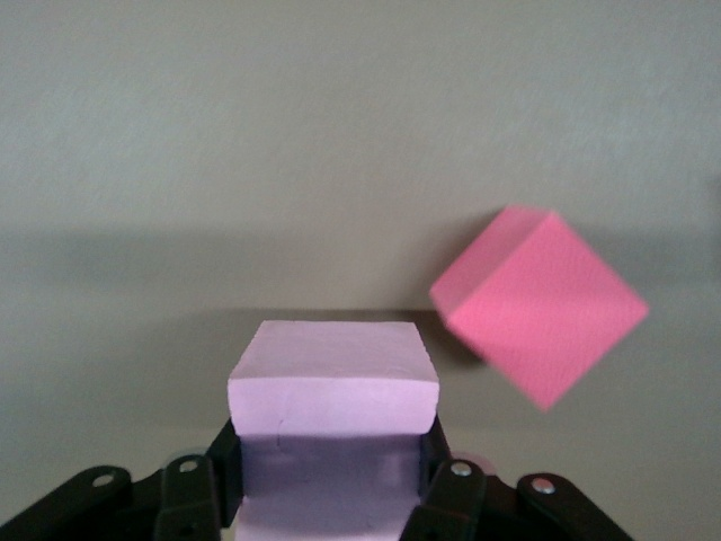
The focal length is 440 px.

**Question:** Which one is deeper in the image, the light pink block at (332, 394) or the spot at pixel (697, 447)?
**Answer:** the spot at pixel (697, 447)

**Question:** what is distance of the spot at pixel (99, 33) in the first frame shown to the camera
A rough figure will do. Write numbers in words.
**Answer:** two hundred ten millimetres

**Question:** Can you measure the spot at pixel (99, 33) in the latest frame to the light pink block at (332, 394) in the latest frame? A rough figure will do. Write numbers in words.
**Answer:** two hundred eleven millimetres

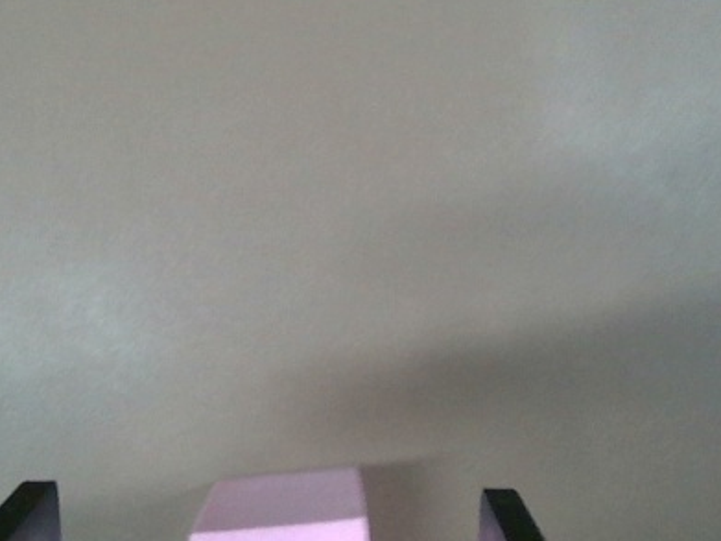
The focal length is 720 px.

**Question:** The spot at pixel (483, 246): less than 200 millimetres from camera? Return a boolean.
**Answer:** false

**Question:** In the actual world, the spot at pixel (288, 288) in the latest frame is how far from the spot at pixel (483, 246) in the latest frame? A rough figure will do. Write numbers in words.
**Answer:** eighty-three millimetres

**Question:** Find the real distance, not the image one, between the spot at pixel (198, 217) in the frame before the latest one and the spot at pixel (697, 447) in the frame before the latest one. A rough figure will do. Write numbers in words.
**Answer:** three hundred nine millimetres

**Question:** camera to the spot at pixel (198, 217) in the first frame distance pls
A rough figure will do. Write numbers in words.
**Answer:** two hundred twenty-seven millimetres

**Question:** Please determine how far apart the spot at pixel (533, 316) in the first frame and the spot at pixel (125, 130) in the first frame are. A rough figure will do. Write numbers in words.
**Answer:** two hundred thirteen millimetres

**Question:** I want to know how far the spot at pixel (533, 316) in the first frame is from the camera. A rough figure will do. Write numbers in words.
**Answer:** one hundred seventy-four millimetres

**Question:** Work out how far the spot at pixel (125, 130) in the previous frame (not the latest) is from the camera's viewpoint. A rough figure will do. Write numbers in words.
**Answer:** two hundred nineteen millimetres

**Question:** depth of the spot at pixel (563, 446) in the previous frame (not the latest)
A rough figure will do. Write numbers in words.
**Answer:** two hundred fifty-one millimetres

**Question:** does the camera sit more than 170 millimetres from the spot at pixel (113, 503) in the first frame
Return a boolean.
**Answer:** false

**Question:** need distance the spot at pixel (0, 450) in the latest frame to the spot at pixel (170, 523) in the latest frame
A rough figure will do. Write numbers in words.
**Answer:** seventy-nine millimetres

